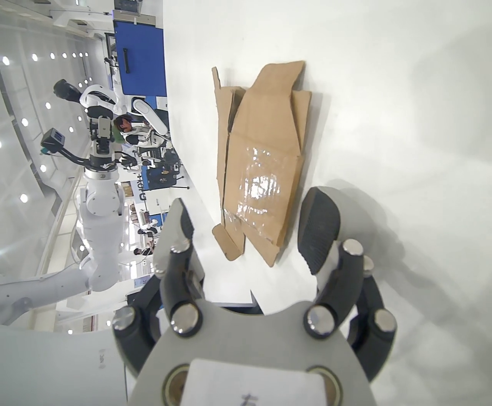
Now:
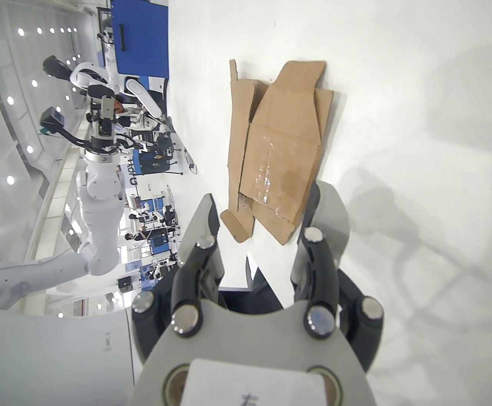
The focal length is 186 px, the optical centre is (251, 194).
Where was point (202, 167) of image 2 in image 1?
[195, 181]
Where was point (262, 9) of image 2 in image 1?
[235, 22]
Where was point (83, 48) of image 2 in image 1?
[94, 71]
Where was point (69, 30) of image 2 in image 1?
[80, 55]
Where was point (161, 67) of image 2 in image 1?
[161, 86]
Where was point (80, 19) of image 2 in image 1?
[91, 45]
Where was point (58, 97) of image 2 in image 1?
[71, 118]
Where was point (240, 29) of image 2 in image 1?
[218, 44]
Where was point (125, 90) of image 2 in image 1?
[132, 110]
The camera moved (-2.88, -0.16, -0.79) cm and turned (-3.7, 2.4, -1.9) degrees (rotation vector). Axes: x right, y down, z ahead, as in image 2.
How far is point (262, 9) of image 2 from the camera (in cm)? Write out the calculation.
Same point in image 1: (235, 22)
Lens distortion: too large to triangulate
Depth: about 17.4 cm
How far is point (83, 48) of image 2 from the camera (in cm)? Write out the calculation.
Same point in image 1: (94, 71)
Lens distortion: too large to triangulate
Depth: about 424.5 cm
